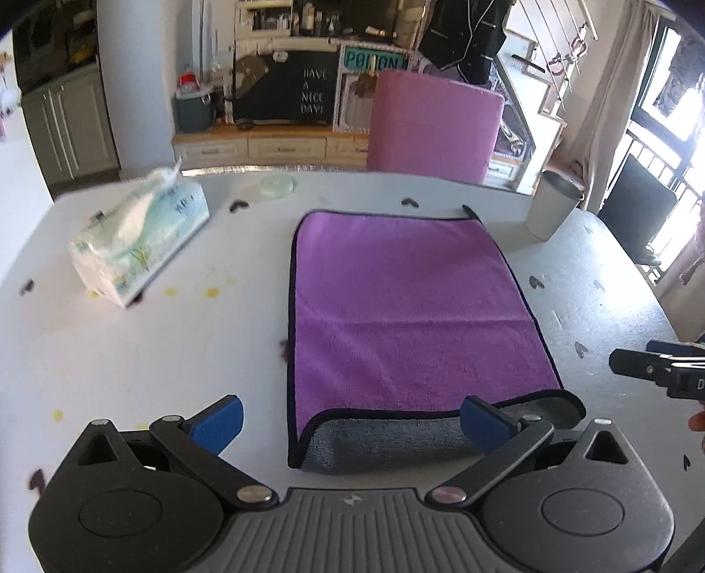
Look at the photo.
<question>which of the pink chair seen at column 434, row 125 and the grey cup seen at column 552, row 204 does the camera see from farther away</question>
<answer>It would be the pink chair.</answer>
<question>which of the surface at column 283, row 98 and the tissue pack seen at column 136, row 238 does the camera see from farther away</question>
<answer>It would be the surface at column 283, row 98.</answer>
<question>which of the purple towel seen at column 406, row 308 and the white table seen at column 176, row 344 does the camera see from farther away</question>
<answer>It would be the purple towel.</answer>
<question>which of the surface at column 385, row 422 and the surface at column 459, row 217 does the camera see from farther away</question>
<answer>It would be the surface at column 459, row 217.</answer>
<question>which of the surface at column 376, row 52 and the surface at column 560, row 108 does the camera see from farther away</question>
<answer>It would be the surface at column 560, row 108.</answer>
<question>which of the surface at column 382, row 179 and the surface at column 222, row 216 does the camera see from farther away</question>
<answer>It would be the surface at column 382, row 179.</answer>
<question>Length of the straight line joining the purple towel seen at column 406, row 308 and the grey cup seen at column 552, row 204, in m?</question>
<answer>Roughly 0.319 m in a straight line.</answer>
<question>What's the straight distance from the white table seen at column 176, row 344 over to the pink chair seen at column 434, row 125, in m?</question>
<answer>About 1.740 m.</answer>
